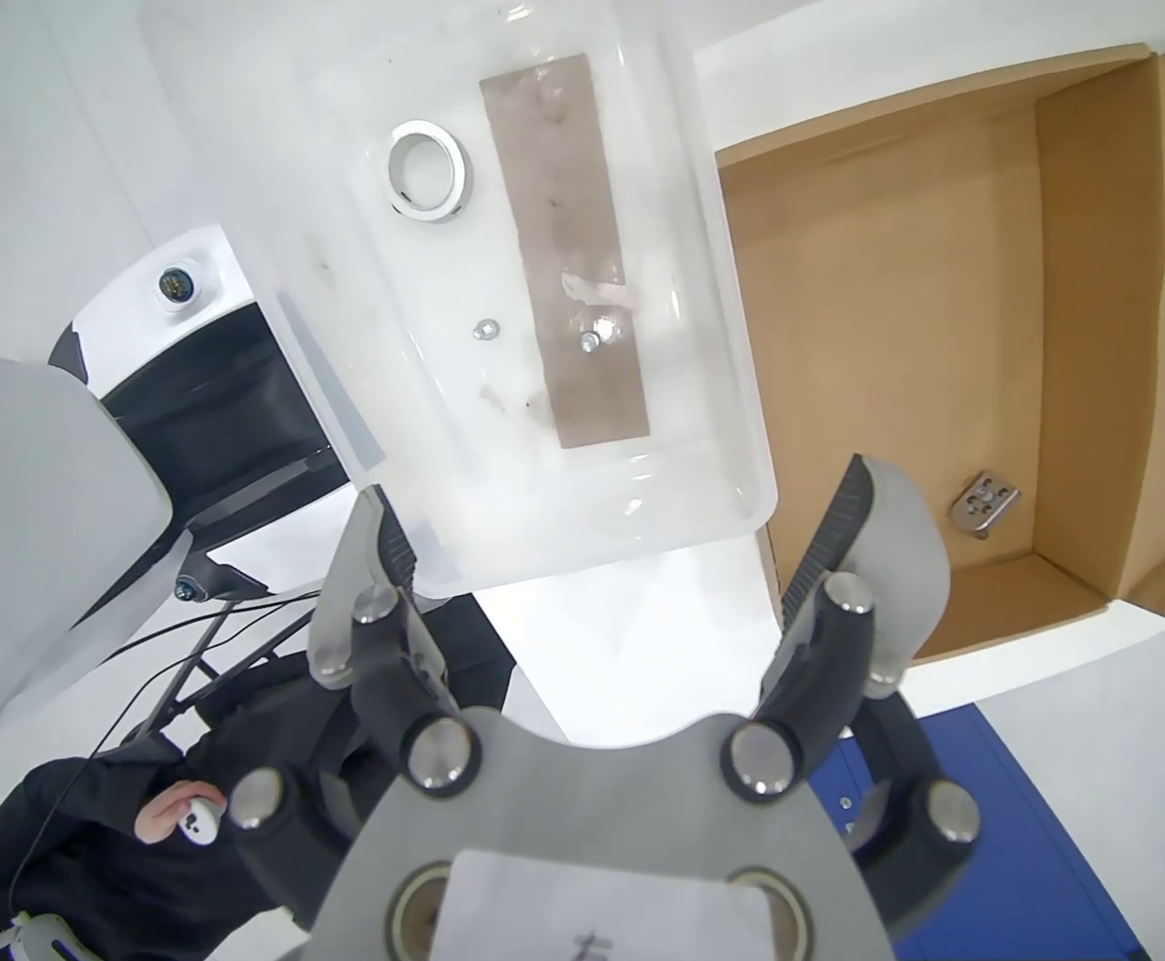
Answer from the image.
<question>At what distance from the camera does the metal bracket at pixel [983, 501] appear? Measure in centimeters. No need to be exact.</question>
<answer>29cm or so.</answer>
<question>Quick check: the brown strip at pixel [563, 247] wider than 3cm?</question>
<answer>Yes</answer>
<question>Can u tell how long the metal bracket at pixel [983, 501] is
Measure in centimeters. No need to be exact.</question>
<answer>Around 4cm, longest side.</answer>
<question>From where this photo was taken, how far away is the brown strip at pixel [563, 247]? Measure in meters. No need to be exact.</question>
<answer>I'd estimate 0.25m.</answer>
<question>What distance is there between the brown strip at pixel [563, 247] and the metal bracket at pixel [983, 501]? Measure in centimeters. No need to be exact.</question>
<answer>It comes to 32cm.</answer>
